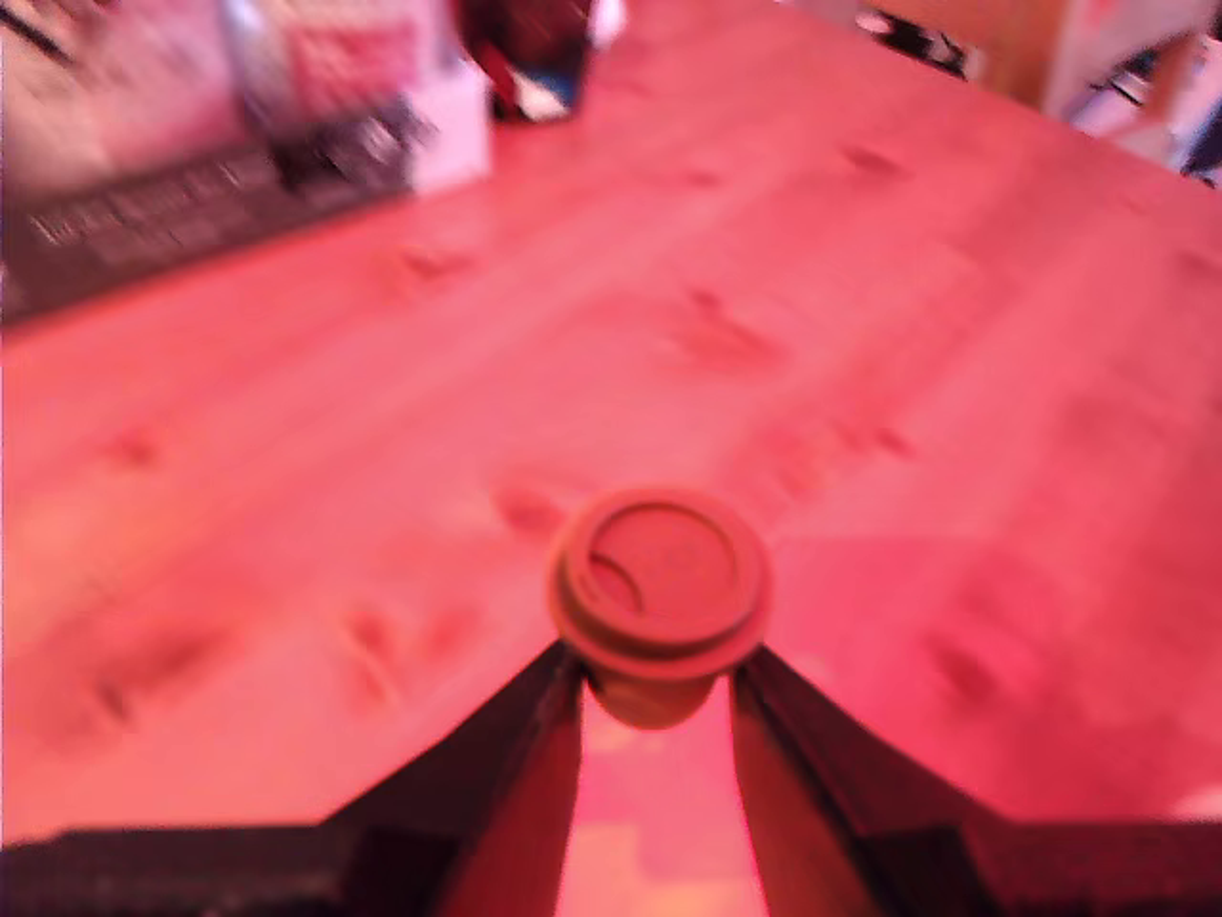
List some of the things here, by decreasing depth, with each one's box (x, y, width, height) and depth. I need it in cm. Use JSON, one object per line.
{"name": "dark red object", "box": [451, 0, 141, 120], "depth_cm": 44.5}
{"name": "cardboard box", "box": [0, 0, 489, 325], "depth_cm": 32.2}

